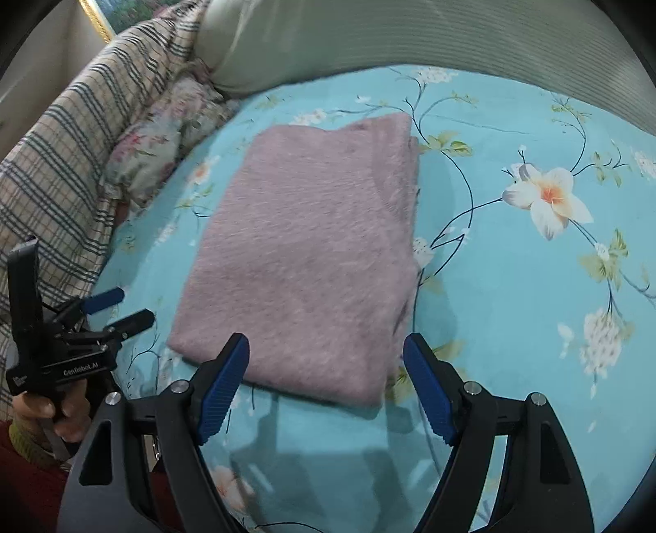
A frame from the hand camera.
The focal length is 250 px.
- The surface at (134, 422) and the surface at (174, 87): which of them is farther from the lens?
A) the surface at (174, 87) B) the surface at (134, 422)
- A)
- How far does the surface at (206, 181) lie from the point of view of this shot?
A) 43 cm B) 9 cm C) 20 cm
- A)
- I want to know how far the surface at (230, 274) is from the camera.
A) 11 cm B) 23 cm
- B)
- Given the surface at (139, 124) and the surface at (513, 270), return the one farther from the camera.
A) the surface at (139, 124) B) the surface at (513, 270)
- A)
- Depth reading at the surface at (167, 362)?
A) 12 cm B) 18 cm C) 9 cm D) 25 cm
- D)
